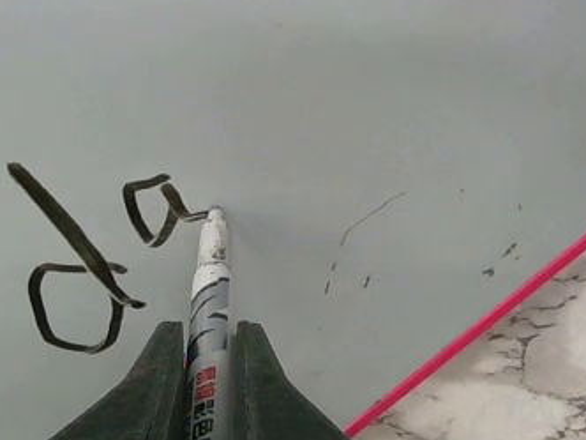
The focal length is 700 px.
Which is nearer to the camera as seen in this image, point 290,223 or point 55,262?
point 55,262

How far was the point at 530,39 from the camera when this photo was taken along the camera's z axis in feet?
0.647

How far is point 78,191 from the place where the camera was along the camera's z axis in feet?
0.559

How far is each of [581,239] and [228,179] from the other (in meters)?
0.133

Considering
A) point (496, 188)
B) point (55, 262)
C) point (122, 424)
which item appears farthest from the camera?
point (496, 188)

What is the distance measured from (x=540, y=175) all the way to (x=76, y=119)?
14.3cm

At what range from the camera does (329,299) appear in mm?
216

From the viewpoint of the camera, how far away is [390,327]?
23.1 centimetres

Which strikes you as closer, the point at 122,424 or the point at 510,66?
the point at 122,424

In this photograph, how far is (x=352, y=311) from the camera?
0.729 ft

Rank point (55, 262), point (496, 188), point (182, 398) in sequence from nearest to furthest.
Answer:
point (182, 398) → point (55, 262) → point (496, 188)

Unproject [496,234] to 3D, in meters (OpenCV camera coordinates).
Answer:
(0.065, 0.005, 0.228)

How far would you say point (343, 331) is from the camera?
22.5 centimetres

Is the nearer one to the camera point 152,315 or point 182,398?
point 182,398

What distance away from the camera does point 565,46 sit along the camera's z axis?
0.203m

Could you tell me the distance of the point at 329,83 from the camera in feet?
0.595

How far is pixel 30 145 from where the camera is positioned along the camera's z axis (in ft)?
0.528

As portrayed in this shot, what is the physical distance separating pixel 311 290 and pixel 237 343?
80 millimetres

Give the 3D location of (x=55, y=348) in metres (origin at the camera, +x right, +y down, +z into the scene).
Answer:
(-0.067, 0.036, 0.190)

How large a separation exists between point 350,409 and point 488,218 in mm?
81

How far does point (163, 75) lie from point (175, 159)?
0.022 meters

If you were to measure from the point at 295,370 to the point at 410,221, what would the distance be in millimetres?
61

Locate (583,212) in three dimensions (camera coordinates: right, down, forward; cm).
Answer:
(9.7, -0.2, 23.9)
